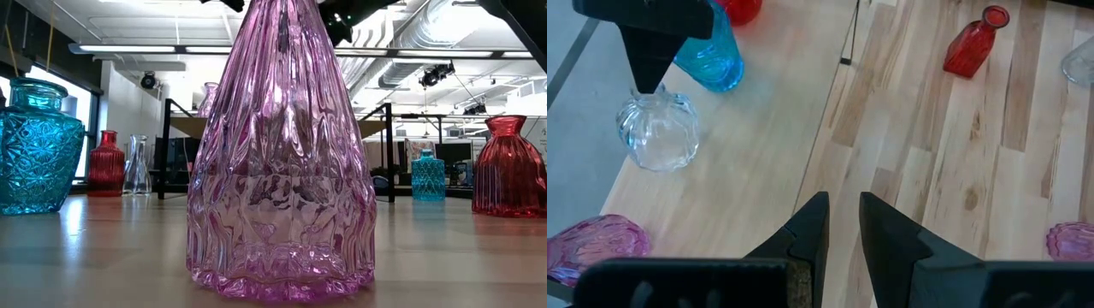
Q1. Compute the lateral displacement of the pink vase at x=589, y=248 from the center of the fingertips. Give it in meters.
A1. left: 0.200 m

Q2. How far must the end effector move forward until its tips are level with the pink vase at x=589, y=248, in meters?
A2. about 0.087 m

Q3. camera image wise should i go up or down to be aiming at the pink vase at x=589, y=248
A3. down

